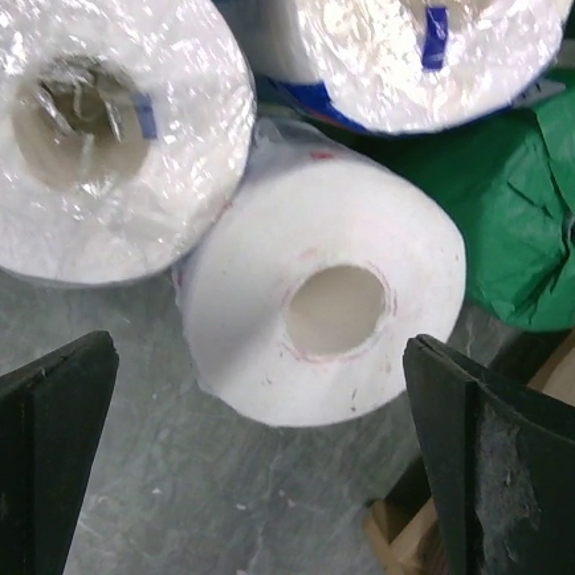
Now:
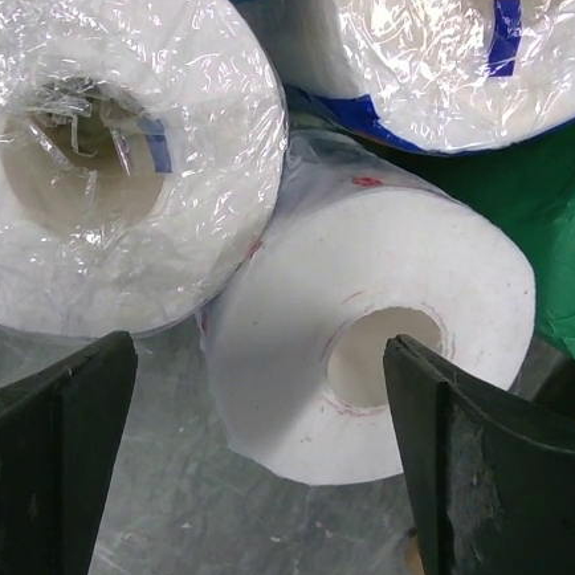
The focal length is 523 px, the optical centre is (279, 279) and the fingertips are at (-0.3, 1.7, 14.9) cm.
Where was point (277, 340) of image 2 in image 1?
[243, 289]
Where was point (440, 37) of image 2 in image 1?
[381, 36]
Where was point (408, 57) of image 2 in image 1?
[355, 50]
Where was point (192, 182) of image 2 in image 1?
[174, 147]
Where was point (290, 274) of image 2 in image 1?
[255, 232]
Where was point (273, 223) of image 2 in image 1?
[241, 188]
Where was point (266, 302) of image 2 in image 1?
[234, 255]
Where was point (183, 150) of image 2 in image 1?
[167, 119]
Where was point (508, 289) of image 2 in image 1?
[442, 254]
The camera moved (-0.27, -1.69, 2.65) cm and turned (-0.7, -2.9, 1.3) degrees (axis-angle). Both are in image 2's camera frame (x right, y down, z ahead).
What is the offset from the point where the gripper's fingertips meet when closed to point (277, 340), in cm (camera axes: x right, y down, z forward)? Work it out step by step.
In image 1: (243, 289)
Lens distortion: small
Corrected for the turn = (243, 289) rotated by (0.7, 2.9, -1.3) degrees = (270, 283)
Parallax in y = 283 - 340 = -57 px
Pixels from centre = 283 - 279 = 4 px
Depth = (focal length * move down - pixels from centre * move ahead) / parallax = (523 * (-1.69) - 4 * 2.65) / (-57) = (-883.87 - 10.6) / (-57) = -894.47 / (-57) = 15.7 cm
Right of the camera = (x - centre x) * depth / focal length = (277 - 279) * 15.7 / 523 = -0.1 cm
Down from the camera = (y - centre y) * depth / focal length = (340 - 279) * 15.7 / 523 = 1.8 cm
From the fingertips = (right, down, depth) - fingertips = (-0.1, 1.8, 15.7) - (-0.3, 1.7, 14.9) = (0.2, 0.1, 0.8) cm
Would the fingertips close on that exact spot? yes
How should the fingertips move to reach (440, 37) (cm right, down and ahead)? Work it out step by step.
In image 1: (381, 36)
Lens distortion: small
Corrected for the turn = (381, 36) rotated by (0.7, 2.9, -1.3) degrees = (404, 23)
Parallax in x = 404 - 440 = -36 px
Pixels from centre = 404 - 279 = 125 px
Depth = (focal length * move right - pixels from centre * move ahead) / parallax = (523 * (-0.27) - 125 * 2.65) / (-36) = (-141.21 - 331.25) / (-36) = -472.46 / (-36) = 13.1 cm
Right of the camera = (x - centre x) * depth / focal length = (440 - 279) * 13.1 / 523 = 4.0 cm
Down from the camera = (y - centre y) * depth / focal length = (37 - 279) * 13.1 / 523 = -6.1 cm
From the fingertips = (right, down, depth) - fingertips = (4.0, -6.1, 13.1) - (-0.3, 1.7, 14.9) = (4.3, -7.8, -1.8) cm
Would the fingertips close on that exact spot? no
